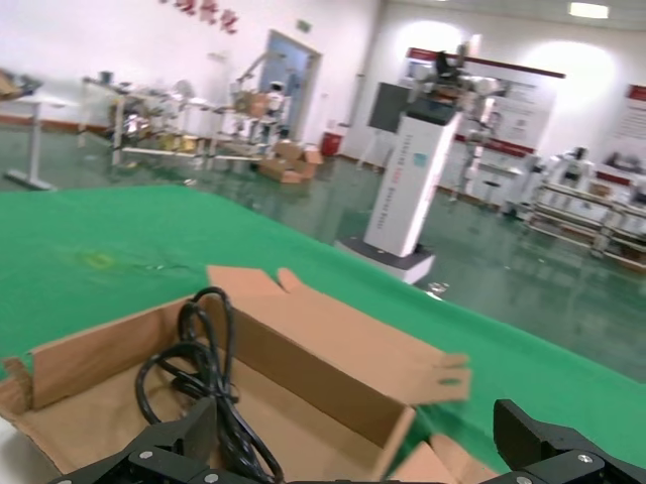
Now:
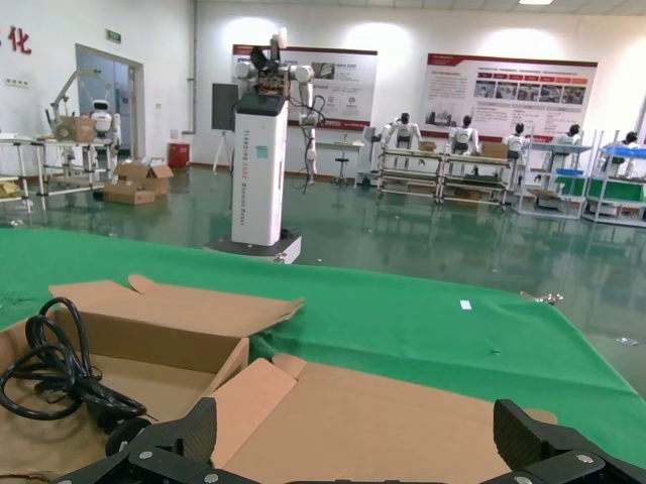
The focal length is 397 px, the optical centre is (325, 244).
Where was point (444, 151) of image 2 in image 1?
[619, 200]
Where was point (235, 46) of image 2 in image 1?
[412, 50]
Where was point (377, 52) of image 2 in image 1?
[564, 76]
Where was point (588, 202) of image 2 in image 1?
out of view
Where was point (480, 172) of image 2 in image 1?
out of view
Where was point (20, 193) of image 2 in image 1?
[195, 151]
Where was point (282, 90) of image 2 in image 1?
[456, 100]
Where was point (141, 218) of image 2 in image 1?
[283, 196]
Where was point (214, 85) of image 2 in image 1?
[382, 84]
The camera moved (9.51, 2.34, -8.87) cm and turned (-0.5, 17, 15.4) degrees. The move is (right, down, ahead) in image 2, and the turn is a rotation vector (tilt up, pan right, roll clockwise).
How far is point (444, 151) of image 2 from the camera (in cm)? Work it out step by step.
Match in image 1: (619, 200)
Lens distortion: small
Corrected for the turn = (619, 200) rotated by (0.5, -17, -15.4) degrees = (449, 152)
Disparity in x = 449 − 444 = 5 px, too small to triangulate
Depth by eye ≈ 602.4 cm
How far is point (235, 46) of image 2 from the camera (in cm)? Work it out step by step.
Match in image 1: (412, 50)
Lens distortion: small
Corrected for the turn = (412, 50) rotated by (0.5, -17, -15.4) degrees = (239, 46)
Disparity in x = 239 − 235 = 4 px, too small to triangulate
Depth by eye ≈ 653.1 cm
